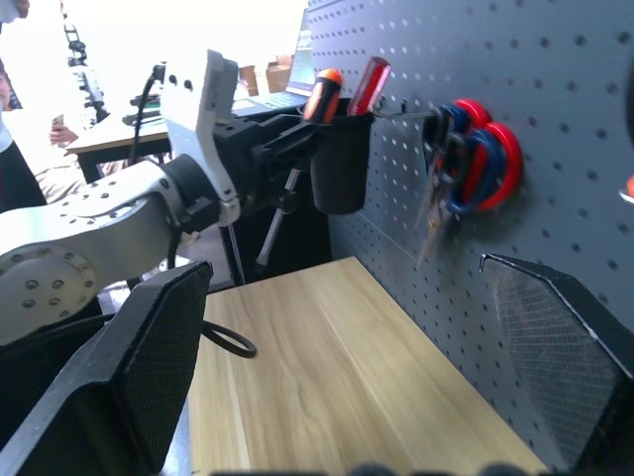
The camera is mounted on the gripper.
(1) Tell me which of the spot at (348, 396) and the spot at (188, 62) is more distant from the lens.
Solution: The spot at (348, 396)
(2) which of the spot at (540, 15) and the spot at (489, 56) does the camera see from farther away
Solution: The spot at (489, 56)
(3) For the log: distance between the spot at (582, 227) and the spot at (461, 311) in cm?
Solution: 17.0cm
